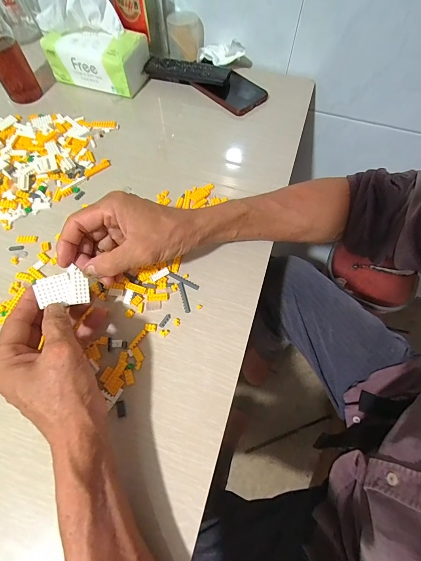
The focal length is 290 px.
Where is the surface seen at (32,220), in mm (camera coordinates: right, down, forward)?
(-246, -83, 401)

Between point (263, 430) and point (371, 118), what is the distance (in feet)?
2.607

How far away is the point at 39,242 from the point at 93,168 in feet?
0.454

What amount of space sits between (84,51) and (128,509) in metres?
0.622

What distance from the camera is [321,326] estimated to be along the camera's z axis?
1.605ft

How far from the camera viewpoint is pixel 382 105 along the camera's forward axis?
0.559 metres

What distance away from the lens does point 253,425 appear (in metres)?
0.810

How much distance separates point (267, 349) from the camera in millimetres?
701

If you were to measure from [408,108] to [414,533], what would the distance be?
0.656m

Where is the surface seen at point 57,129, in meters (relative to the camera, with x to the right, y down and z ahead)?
(-0.247, -0.243, 0.468)

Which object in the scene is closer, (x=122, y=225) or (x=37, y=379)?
(x=37, y=379)

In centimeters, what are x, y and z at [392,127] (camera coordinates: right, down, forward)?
(36.5, -30.8, 58.2)

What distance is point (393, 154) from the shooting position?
0.623m

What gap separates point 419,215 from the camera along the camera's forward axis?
29.2cm

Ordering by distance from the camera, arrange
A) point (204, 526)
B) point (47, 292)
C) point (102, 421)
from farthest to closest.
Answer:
point (204, 526), point (47, 292), point (102, 421)

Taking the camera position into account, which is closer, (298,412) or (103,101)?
(103,101)

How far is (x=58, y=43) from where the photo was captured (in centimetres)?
47.9

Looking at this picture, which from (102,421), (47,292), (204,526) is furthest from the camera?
(204,526)

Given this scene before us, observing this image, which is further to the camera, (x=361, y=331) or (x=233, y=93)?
(x=233, y=93)

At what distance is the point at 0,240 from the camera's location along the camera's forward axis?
0.384 m

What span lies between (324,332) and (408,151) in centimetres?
43.7

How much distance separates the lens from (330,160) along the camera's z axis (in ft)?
2.173

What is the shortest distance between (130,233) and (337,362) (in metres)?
0.399
